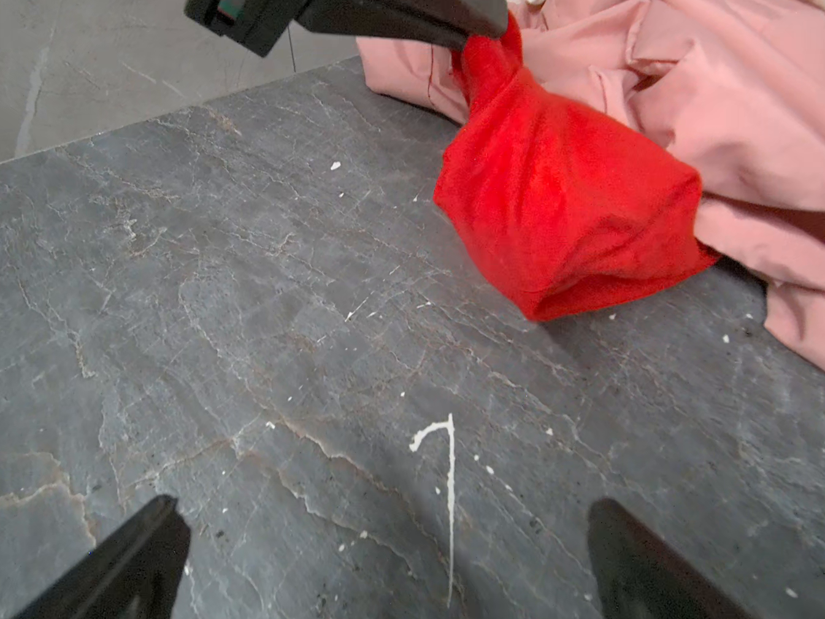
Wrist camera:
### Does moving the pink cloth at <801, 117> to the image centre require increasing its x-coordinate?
no

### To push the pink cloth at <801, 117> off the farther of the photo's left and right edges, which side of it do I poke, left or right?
right

